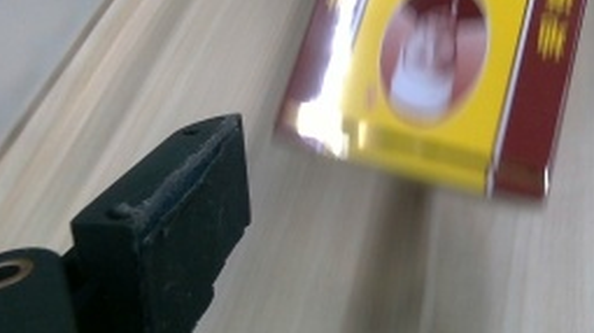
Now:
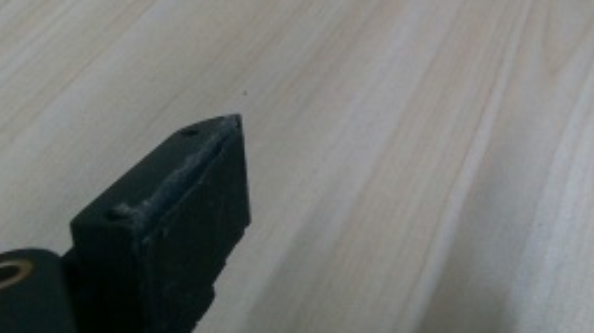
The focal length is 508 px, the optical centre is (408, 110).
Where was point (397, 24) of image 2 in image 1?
[317, 232]
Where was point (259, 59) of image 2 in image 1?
hidden
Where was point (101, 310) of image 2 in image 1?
on the gripper
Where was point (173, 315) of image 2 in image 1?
on the gripper
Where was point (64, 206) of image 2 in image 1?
out of view
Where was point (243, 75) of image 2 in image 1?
out of view
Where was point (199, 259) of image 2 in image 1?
on the gripper
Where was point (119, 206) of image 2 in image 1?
on the gripper
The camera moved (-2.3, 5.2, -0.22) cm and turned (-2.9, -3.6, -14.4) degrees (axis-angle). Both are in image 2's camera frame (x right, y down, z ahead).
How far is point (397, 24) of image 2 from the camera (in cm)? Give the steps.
In image 1: (317, 232)
Lens distortion: small
With the camera's turn undone = (317, 232) rotated by (2.9, 3.6, 14.4) degrees = (326, 182)
Disparity in y = 182 − 24 = 158 px
Pixels from centre = 182 − 110 = 72 px
Depth = (focal length × move down − pixels from centre × move ahead) / disparity = (508 × 5.2 − 72 × (-0.22)) / 158 = (2641.6 − (-15.84)) / 158 = 2657.44 / 158 = 16.8 cm
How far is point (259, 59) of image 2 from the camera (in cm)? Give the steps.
In image 1: hidden, so can't triangulate
Depth ≈ 15.1 cm
